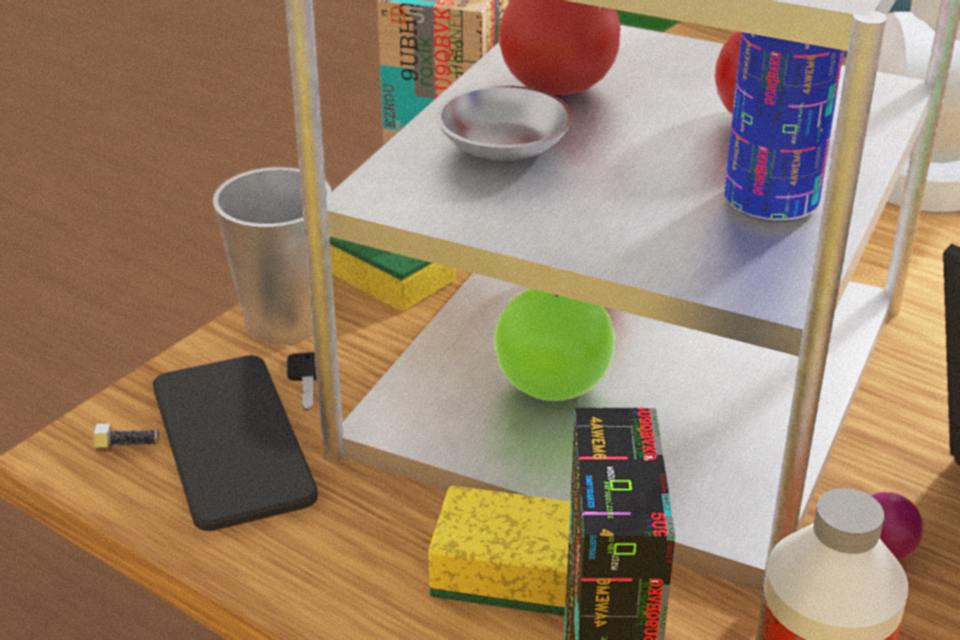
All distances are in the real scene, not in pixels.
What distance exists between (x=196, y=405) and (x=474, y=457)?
0.627ft

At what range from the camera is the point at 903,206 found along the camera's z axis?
96.8 centimetres

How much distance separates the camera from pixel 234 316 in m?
1.01

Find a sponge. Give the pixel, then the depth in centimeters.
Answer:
(501, 550), 76.8 centimeters

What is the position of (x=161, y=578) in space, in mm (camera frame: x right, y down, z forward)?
(-184, 149, 815)

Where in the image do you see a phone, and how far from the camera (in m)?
[233,443], 0.886 m

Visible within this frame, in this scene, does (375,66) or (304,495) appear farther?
(375,66)

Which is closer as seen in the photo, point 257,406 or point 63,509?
point 63,509

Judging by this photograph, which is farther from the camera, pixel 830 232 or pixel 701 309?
pixel 701 309

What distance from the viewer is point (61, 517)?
0.86m

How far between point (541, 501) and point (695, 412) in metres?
0.15

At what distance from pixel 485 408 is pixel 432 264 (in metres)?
0.16

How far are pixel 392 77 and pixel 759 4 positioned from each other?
0.44 m

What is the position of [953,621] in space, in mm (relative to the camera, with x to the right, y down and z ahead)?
(259, 165, 775)

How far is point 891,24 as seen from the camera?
110.5 cm

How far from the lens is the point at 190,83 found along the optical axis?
2.73m

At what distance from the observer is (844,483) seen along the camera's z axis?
86.8cm

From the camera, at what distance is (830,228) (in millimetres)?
648

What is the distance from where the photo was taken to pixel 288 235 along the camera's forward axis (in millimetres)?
926
